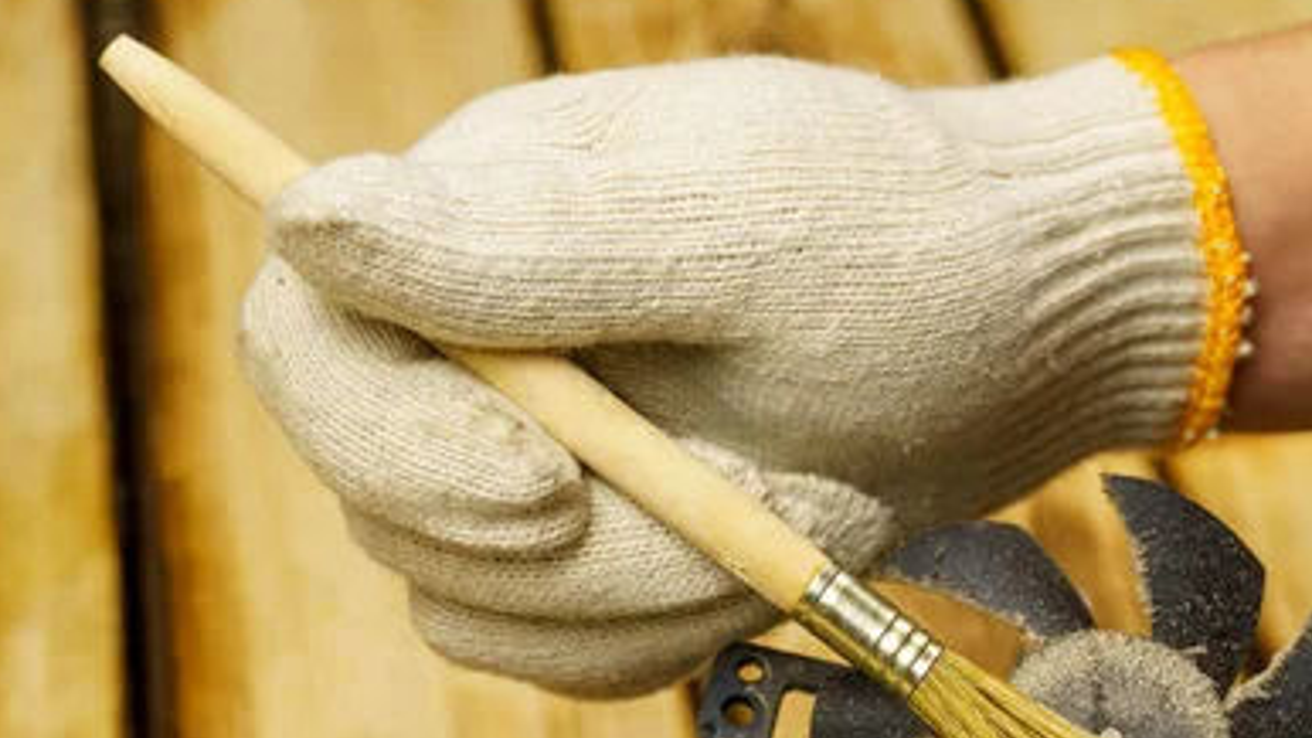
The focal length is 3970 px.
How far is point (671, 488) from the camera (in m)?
0.63
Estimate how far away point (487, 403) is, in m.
0.64
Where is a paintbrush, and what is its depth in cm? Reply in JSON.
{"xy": [725, 518], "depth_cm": 62.9}
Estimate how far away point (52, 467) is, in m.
0.88
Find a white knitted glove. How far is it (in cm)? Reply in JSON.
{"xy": [725, 331], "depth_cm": 65.0}
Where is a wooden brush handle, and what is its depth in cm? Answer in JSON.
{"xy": [511, 372], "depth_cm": 63.8}
